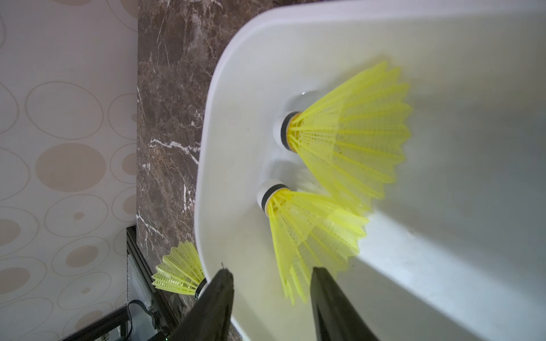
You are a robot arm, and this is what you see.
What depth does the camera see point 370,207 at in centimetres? Around 12.2 cm.
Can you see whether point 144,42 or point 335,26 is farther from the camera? Point 144,42.
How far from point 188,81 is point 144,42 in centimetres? Around 17.0 cm.
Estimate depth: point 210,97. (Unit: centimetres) Around 11.7 cm.
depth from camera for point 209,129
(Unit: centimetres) Around 12.3 cm.
